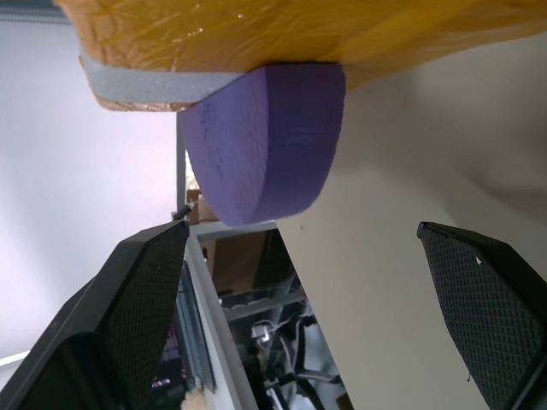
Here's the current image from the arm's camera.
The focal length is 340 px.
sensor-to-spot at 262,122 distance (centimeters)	8.7
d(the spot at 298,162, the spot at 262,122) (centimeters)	1.6
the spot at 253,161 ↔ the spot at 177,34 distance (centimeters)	4.0
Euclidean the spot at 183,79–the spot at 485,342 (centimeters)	9.6
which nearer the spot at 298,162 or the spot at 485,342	spot at 485,342
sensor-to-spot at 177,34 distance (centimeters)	6.5
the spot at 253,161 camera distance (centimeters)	9.7
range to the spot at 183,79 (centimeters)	8.9
